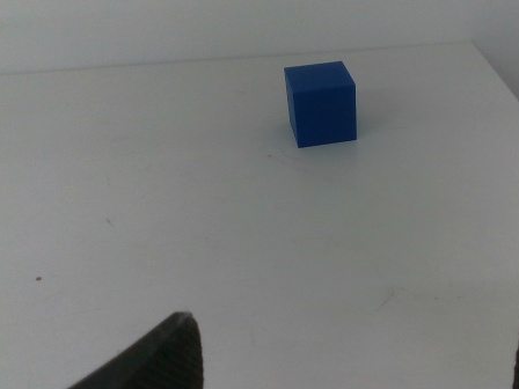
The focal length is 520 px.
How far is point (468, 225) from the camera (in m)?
0.35
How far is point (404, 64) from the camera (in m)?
0.59
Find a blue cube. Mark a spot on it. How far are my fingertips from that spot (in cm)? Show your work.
Where the fingertips would meet: pixel (361, 346), depth: about 11.9 cm
Blue cube: pixel (322, 103), depth: about 42.5 cm
Ahead = object depth - fingertip depth = 42.5 - 11.9 = 30.6 cm
Right of the fingertips: about -1.5 cm
Down from the fingertips: about -11.6 cm
Straight-line distance = sqrt(ahead^2 + right^2 + down^2) = sqrt(30.6^2 + (-1.5)^2 + (-11.6)^2) = 32.8 cm
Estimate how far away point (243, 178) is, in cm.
41.4
